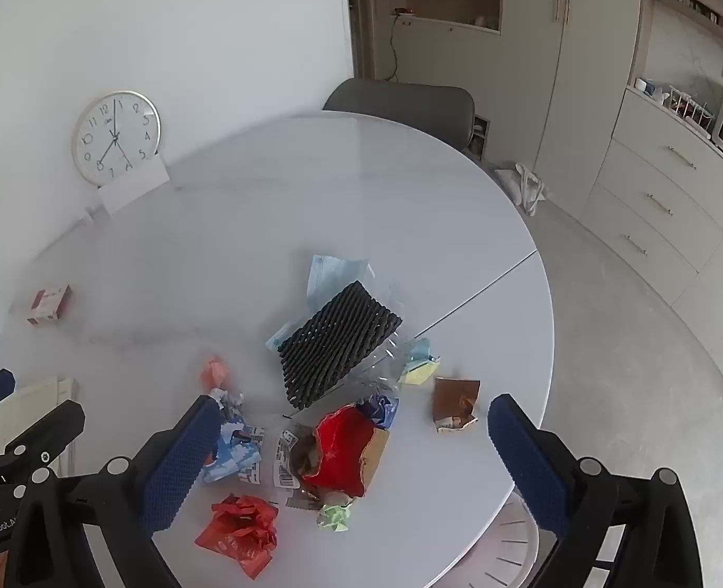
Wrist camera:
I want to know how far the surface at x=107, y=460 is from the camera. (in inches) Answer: 11 in
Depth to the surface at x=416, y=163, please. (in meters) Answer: 0.63 m
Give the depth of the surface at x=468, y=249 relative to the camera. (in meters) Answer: 0.47 m
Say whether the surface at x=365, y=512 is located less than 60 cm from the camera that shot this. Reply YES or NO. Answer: YES
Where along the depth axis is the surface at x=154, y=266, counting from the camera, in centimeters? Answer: 48 cm
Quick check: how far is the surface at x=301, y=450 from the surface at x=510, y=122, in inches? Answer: 81 in
